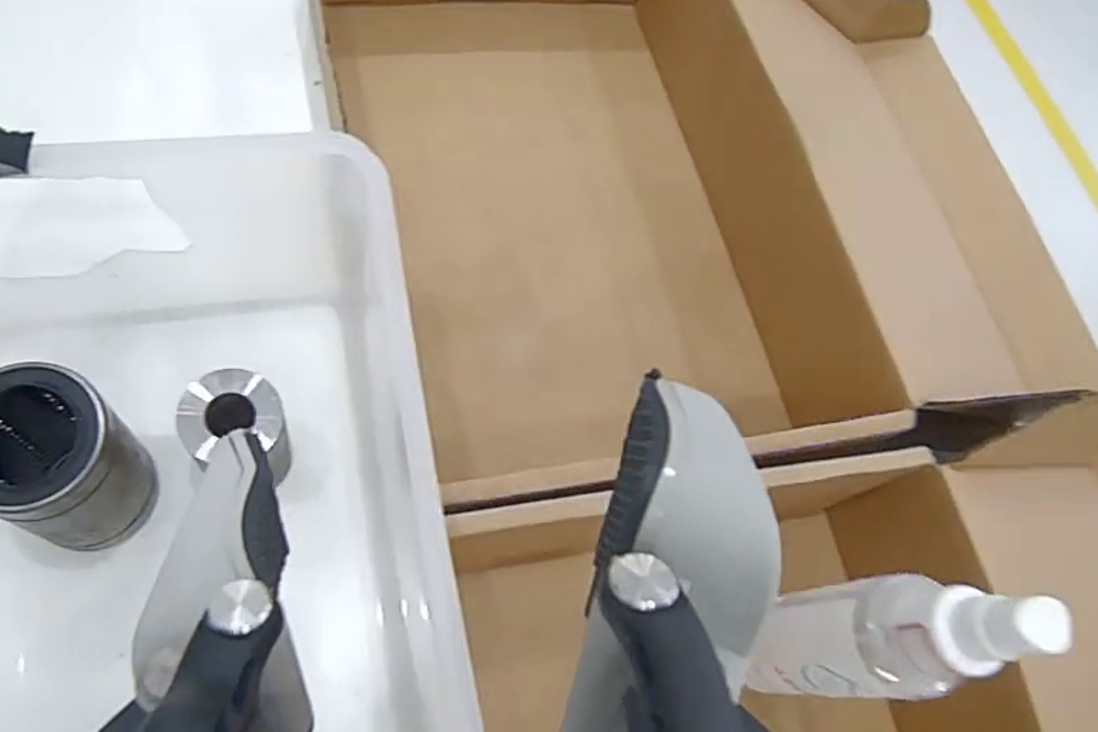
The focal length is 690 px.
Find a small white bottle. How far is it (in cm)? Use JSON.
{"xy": [890, 634], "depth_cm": 20.6}
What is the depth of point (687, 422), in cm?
10.4
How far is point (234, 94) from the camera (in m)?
0.359
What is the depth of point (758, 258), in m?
0.351
